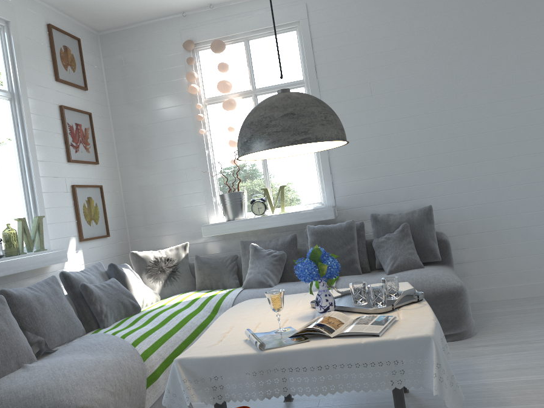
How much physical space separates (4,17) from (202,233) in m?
2.80

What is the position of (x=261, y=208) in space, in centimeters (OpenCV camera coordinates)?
(-12, 5, 589)

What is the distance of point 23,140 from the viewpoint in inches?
192

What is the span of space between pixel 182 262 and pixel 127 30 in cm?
284

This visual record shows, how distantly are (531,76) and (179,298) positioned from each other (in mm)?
4227

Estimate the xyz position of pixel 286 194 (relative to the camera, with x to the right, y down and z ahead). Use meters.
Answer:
(0.17, -0.11, 6.14)

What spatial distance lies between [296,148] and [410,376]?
1482 millimetres

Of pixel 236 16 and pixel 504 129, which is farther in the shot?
pixel 236 16

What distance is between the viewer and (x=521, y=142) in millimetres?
5548

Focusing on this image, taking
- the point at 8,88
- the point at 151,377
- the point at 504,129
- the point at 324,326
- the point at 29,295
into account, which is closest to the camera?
the point at 324,326

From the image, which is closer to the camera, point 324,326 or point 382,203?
point 324,326

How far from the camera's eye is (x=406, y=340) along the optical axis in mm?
2131

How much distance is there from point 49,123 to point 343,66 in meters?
3.10

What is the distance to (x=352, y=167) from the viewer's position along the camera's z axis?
5912mm

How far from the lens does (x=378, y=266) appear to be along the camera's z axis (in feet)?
17.5

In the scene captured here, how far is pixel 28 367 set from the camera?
3.30 meters

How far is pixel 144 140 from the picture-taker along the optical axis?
641cm

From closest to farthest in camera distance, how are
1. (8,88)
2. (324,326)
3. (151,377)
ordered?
(324,326) → (151,377) → (8,88)

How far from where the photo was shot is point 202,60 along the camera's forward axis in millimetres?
6309

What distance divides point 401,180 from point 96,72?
3.72 metres

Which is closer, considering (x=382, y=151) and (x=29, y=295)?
(x=29, y=295)

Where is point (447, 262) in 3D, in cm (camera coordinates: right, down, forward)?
(175, 59, 532)

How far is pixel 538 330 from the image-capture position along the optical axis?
434 centimetres
